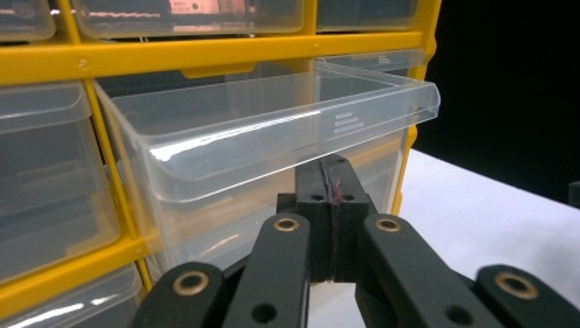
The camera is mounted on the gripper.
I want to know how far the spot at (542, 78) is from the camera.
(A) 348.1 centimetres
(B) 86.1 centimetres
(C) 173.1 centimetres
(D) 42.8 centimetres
(B)
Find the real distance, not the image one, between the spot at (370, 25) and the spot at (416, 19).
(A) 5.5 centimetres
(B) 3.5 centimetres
(A)
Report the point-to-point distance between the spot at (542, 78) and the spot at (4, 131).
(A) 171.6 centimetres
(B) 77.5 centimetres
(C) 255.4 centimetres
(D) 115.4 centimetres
(D)
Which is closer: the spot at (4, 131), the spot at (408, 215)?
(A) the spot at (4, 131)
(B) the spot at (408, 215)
(A)
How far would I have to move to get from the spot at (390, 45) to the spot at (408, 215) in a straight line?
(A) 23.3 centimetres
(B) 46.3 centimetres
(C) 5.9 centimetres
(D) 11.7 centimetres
(A)
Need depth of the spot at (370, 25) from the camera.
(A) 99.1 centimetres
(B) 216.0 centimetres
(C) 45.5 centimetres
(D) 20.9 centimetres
(D)
